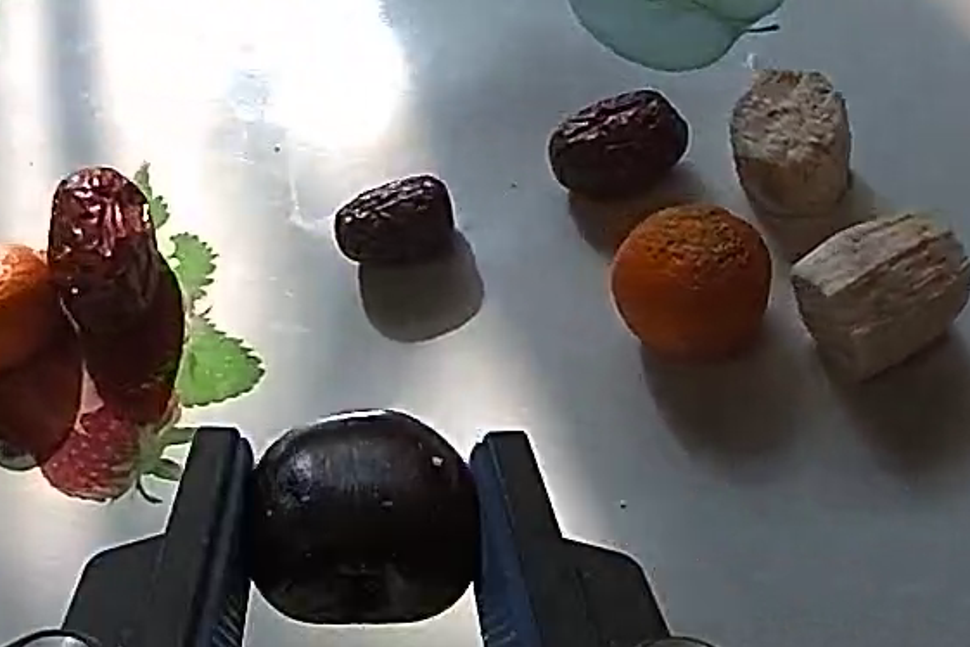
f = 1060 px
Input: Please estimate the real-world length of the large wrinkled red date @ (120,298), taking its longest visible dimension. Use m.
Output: It comes to about 0.063 metres.
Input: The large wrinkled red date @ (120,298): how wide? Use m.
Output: Close to 0.027 metres.
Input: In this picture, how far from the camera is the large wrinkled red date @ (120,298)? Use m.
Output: Approximately 0.246 metres.
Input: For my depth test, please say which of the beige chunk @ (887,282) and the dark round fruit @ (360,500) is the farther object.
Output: The beige chunk sits farther back.
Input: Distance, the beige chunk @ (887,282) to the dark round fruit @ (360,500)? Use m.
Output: Just about 0.127 metres.
